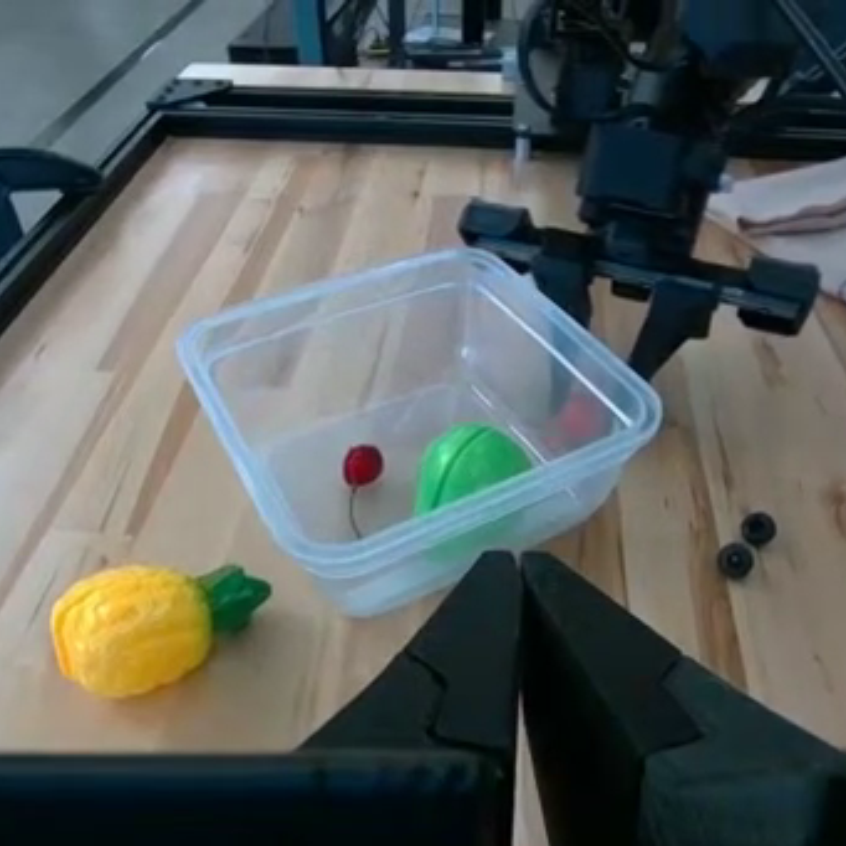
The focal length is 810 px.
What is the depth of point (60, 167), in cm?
57.4
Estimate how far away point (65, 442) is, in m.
0.413
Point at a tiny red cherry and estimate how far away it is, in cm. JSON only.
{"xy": [365, 462], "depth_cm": 38.7}
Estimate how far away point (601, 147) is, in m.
0.372
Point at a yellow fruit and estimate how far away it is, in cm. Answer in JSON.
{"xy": [140, 616], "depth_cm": 29.0}
